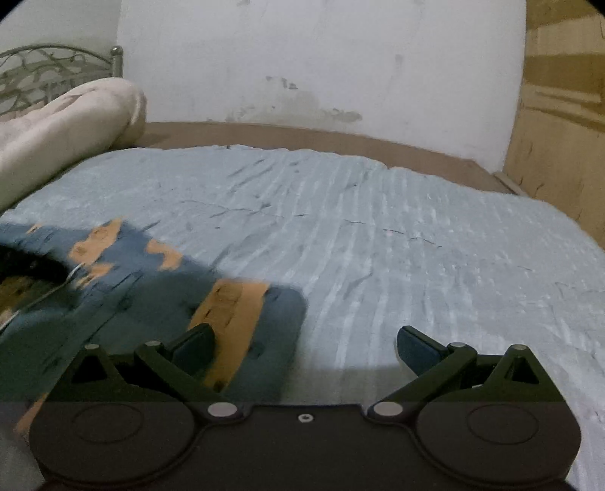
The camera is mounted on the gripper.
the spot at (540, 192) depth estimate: 0.772 meters
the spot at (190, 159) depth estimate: 0.503 meters
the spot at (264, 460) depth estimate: 0.040 meters
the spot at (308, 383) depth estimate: 0.138 meters
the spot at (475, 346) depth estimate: 0.162 meters
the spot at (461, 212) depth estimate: 0.366 meters
